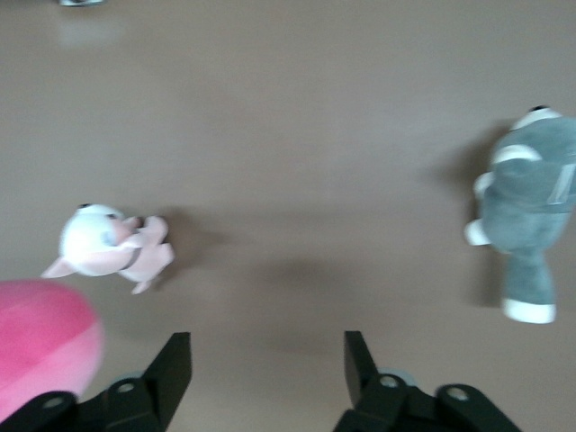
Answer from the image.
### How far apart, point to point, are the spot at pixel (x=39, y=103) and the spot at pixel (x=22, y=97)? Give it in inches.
1.7

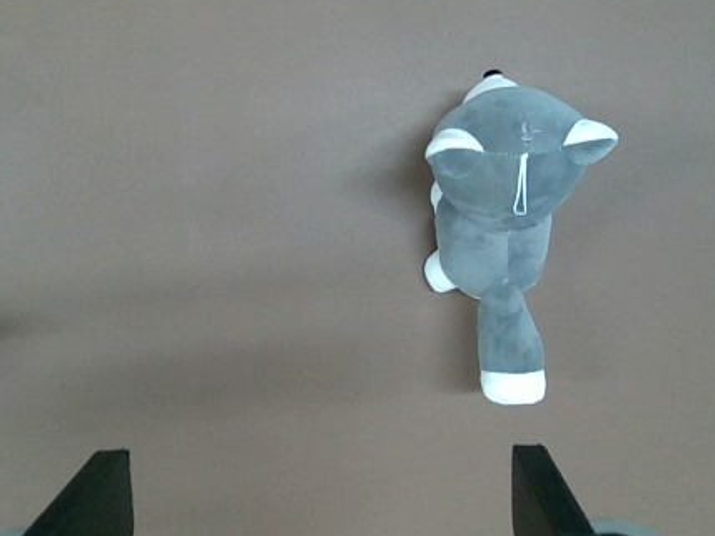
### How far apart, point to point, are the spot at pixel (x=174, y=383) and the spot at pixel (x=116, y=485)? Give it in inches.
20.2

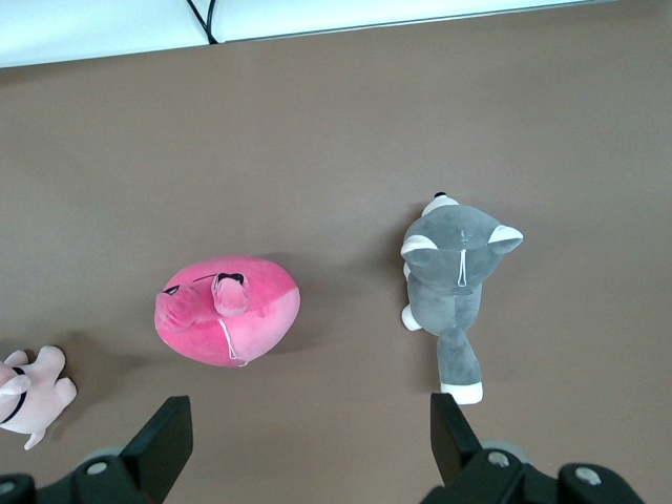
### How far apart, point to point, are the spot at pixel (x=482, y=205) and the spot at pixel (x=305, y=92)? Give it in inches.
12.5

